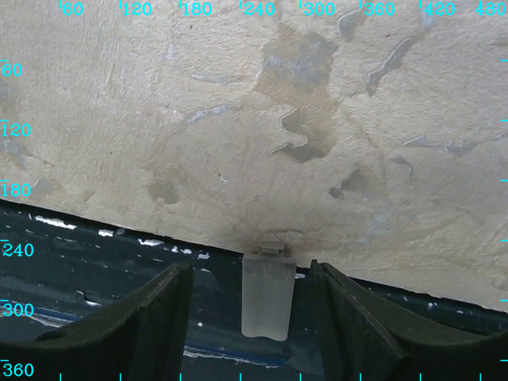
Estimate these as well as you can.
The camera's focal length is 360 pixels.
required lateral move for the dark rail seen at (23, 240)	Left
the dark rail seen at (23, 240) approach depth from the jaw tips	2 centimeters
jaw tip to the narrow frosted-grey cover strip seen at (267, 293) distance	3 centimeters
